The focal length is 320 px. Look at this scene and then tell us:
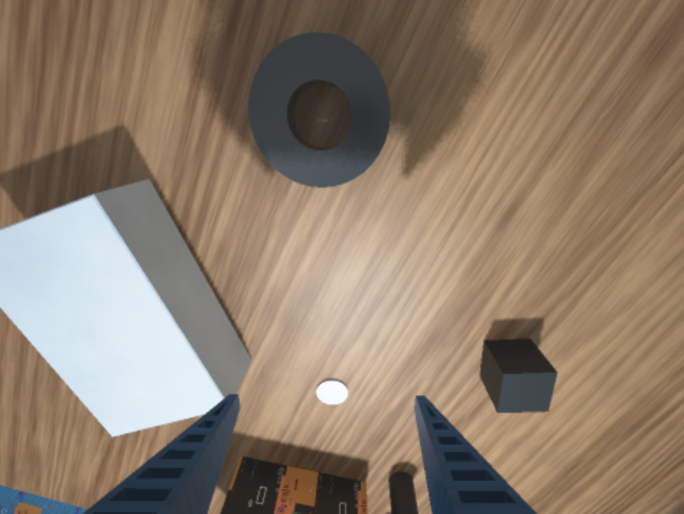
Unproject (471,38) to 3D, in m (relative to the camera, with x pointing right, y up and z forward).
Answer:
(0.065, 0.109, 0.154)

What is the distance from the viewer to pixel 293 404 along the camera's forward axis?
25.6 cm

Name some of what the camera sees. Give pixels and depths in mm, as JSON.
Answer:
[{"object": "box", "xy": [117, 308], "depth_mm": 174}, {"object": "cube", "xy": [517, 376], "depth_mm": 194}, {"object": "cylinder", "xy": [403, 501], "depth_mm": 259}, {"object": "coin", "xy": [332, 391], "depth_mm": 247}]

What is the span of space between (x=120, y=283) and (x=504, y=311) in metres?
0.232

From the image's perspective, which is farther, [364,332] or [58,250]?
[364,332]

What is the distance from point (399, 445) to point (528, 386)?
5.04 inches

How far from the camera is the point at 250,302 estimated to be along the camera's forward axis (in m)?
0.221

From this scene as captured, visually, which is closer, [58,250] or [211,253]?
[58,250]

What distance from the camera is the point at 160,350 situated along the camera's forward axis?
18.4 cm

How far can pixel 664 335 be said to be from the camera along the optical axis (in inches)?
8.49

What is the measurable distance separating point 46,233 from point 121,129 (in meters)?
0.067

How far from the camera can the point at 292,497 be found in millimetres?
263

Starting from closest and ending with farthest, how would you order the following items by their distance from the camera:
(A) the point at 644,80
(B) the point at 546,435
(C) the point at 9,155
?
1. (A) the point at 644,80
2. (C) the point at 9,155
3. (B) the point at 546,435

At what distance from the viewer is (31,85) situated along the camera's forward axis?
0.569ft

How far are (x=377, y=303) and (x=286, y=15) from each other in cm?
17.2

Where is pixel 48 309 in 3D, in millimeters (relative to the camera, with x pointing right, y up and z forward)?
(-158, -29, 176)

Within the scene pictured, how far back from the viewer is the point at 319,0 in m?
0.152

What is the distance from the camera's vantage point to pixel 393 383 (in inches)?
9.58
